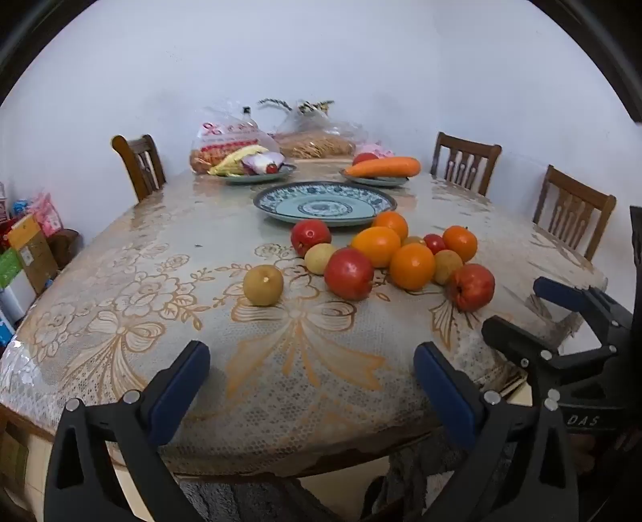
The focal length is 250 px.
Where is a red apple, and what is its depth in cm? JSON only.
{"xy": [348, 274], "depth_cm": 14.0}
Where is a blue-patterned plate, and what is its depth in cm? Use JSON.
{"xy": [335, 203], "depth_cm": 31.3}
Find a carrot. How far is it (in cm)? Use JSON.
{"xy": [389, 167], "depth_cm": 42.7}
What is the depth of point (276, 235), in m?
0.242
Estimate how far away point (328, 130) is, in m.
0.772
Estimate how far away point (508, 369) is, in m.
0.100
